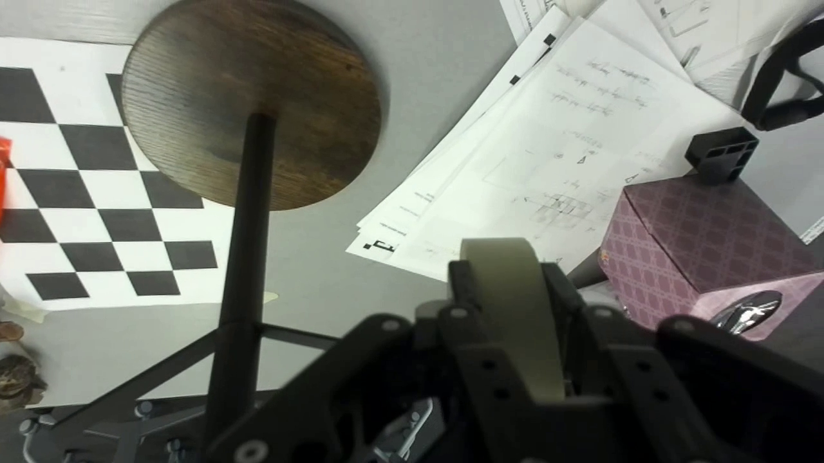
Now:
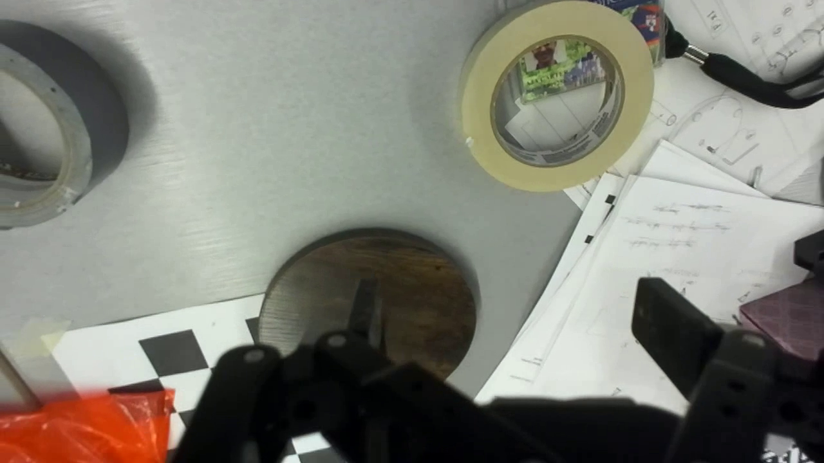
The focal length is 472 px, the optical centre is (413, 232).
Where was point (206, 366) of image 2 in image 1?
[52, 121]
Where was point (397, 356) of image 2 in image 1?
[286, 159]
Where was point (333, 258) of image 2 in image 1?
[225, 19]
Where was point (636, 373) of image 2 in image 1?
[515, 227]
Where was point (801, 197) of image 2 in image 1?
[718, 91]
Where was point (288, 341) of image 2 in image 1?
[160, 113]
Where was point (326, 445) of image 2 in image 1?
[196, 238]
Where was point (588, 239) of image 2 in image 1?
[514, 80]
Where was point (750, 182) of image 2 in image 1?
[683, 62]
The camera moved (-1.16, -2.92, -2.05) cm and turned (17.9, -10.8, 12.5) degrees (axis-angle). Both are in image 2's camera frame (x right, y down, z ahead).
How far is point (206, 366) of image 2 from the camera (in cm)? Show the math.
In image 1: (52, 121)
Lens distortion: small
With the camera's turn undone = (52, 121) rotated by (-17.9, 10.8, -12.5) degrees = (178, 336)
Disparity in y = 336 - 366 = -30 px
Pixels from centre = 336 - 232 = 104 px
Depth = (focal length × move down - pixels from centre × move ahead) / disparity = (472 × (-2.92) - 104 × (-2.05)) / (-30) = (-1378.24 - (-213.2)) / (-30) = -1165.04 / (-30) = 38.8 cm
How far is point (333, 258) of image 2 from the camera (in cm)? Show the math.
In image 1: (225, 19)
Lens distortion: small
With the camera's turn undone = (225, 19) rotated by (-17.9, 10.8, -12.5) degrees = (310, 215)
Disparity in y = 215 - 258 = -43 px
Pixels from centre = 215 - 232 = -17 px
Depth = (focal length × move down - pixels from centre × move ahead) / disparity = (472 × (-2.92) - (-17) × (-2.05)) / (-43) = (-1378.24 - 34.85) / (-43) = -1413.09 / (-43) = 32.9 cm
